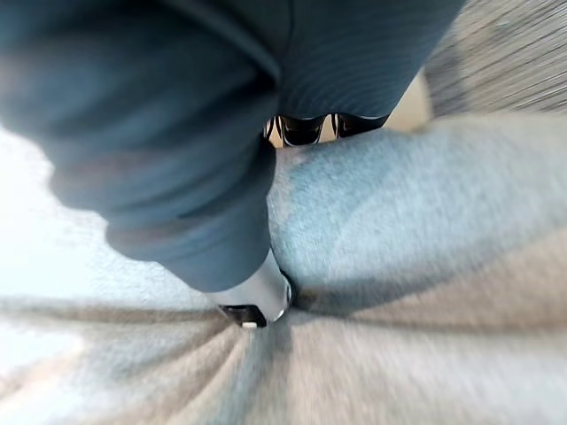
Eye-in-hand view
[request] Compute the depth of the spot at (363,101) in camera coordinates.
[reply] about 3.2 in
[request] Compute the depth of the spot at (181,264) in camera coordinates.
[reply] about 2.9 in
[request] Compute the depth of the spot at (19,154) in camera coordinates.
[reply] about 4.0 in
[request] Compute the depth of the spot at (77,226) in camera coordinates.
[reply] about 3.7 in
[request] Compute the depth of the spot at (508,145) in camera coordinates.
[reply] about 3.9 in
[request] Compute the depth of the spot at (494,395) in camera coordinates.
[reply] about 2.8 in
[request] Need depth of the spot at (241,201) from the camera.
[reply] about 2.6 in
